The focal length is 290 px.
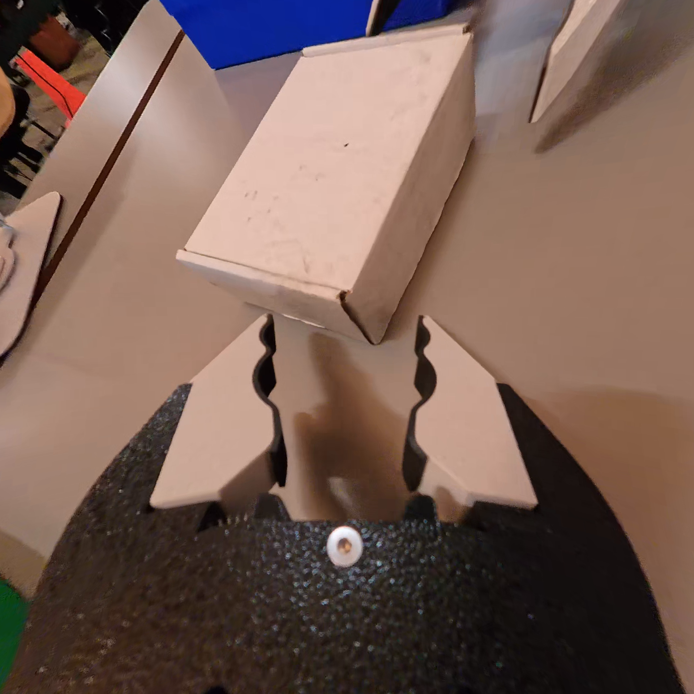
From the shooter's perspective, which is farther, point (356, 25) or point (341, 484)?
point (356, 25)

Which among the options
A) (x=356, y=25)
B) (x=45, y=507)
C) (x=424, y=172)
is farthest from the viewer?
(x=356, y=25)

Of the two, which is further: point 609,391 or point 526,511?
point 609,391

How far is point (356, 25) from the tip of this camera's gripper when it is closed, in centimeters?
28.9

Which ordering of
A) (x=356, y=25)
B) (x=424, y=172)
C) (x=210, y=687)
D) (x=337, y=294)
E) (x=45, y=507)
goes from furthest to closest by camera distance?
(x=356, y=25) → (x=45, y=507) → (x=424, y=172) → (x=337, y=294) → (x=210, y=687)

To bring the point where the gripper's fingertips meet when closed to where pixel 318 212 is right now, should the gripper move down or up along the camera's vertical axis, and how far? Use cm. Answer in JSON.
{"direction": "up", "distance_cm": 4.8}

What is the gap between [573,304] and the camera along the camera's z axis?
0.448 ft

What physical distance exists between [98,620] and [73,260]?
0.374m

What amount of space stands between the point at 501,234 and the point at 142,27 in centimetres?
69.8

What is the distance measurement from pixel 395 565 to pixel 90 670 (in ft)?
0.141

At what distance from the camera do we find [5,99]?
245 millimetres

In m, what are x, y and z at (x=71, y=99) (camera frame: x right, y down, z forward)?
(-2.228, -2.003, 2.357)

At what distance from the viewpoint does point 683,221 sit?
0.133 meters

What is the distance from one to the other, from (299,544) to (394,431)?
9.9 cm

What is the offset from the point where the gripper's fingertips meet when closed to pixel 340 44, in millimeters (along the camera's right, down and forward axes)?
(-4, -162, 17)

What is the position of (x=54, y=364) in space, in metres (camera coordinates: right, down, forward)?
(-0.251, 0.015, 0.250)

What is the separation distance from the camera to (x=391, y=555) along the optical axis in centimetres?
4.9

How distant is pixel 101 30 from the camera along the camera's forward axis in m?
1.497

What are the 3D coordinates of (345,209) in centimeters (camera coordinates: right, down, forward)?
(-0.1, -6.1, 13.0)

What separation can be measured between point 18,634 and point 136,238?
28.3 centimetres

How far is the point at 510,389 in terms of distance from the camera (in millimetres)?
90

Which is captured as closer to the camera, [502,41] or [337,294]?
[337,294]

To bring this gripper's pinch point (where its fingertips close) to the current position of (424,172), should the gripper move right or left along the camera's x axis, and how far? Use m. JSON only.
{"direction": "right", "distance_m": 0.037}

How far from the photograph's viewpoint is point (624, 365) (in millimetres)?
122

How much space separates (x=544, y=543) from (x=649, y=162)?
0.196m

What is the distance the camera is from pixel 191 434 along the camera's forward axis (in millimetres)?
75

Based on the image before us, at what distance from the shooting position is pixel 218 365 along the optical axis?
0.098 m
